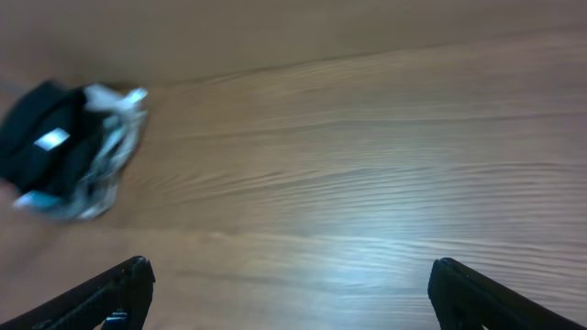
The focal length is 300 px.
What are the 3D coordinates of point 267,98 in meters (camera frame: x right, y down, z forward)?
(-0.051, -0.143, 0.654)

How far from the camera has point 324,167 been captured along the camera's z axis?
55.4 cm

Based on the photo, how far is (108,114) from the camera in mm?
673

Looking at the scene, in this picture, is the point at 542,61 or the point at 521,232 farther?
the point at 542,61

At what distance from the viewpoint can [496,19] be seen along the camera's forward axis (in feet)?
1.690

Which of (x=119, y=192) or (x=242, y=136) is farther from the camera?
(x=119, y=192)

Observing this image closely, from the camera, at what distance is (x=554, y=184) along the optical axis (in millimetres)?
435

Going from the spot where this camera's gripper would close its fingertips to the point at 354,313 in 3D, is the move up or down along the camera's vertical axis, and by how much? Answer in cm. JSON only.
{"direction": "down", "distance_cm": 19.2}

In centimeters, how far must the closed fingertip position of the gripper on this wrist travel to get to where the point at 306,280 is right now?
42.4

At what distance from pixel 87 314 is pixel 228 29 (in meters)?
0.593

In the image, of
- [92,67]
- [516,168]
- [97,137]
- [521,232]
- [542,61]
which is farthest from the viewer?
[92,67]

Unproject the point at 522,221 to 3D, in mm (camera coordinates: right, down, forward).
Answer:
(338, 84, 430)

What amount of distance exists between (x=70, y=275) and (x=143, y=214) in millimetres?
205

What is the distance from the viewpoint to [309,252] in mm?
504

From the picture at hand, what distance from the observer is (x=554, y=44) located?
0.513 m

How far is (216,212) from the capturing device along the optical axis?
1.919 ft

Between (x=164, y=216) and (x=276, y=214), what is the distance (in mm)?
247

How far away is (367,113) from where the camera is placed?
570 millimetres

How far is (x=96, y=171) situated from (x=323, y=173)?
1.590 ft

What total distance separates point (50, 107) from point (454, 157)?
2.558 ft

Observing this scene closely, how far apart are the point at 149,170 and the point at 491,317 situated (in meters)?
0.713

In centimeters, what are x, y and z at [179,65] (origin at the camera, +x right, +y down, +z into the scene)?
(-26.0, -22.9, 69.2)

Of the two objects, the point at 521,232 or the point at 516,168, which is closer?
the point at 521,232

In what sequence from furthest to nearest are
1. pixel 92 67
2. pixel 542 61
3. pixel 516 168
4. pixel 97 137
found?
pixel 92 67 → pixel 97 137 → pixel 542 61 → pixel 516 168

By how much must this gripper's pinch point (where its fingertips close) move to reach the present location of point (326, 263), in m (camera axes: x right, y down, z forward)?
(0.058, 0.129, 0.394)

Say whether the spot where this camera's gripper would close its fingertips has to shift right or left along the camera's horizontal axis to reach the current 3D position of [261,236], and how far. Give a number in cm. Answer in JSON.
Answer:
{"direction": "left", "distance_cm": 5.2}

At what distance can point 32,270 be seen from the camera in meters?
0.666
